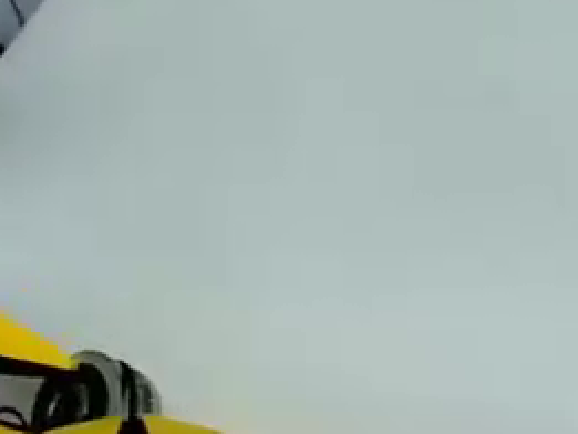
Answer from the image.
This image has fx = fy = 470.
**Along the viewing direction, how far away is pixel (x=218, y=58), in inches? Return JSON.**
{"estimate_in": 9}

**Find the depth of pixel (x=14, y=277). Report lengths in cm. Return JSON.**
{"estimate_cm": 21}

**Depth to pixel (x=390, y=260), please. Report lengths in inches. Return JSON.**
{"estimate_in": 5}

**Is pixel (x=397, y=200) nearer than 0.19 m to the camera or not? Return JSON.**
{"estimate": true}

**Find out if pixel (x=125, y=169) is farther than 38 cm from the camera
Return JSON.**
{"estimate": false}

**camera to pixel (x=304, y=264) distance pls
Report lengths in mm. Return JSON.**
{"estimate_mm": 142}

